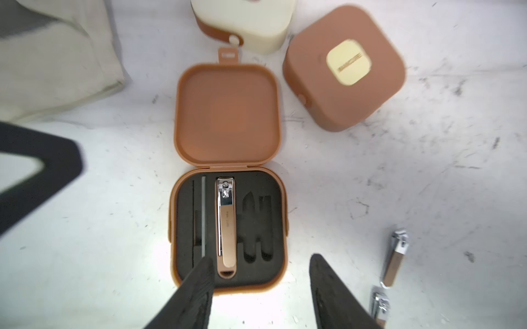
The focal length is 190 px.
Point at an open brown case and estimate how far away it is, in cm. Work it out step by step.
Position in the image: (227, 113)
Opposite edges: (228, 48), (228, 291)
Apparent size = 291 - 48 = 243 px
Actual size ≈ 23.3 cm
Distance = focal length × actual size / apparent size = 190 × 23.3 / 243 = 18.2 cm
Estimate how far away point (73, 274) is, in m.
0.174
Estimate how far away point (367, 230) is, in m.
0.200
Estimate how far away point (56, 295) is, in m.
0.171
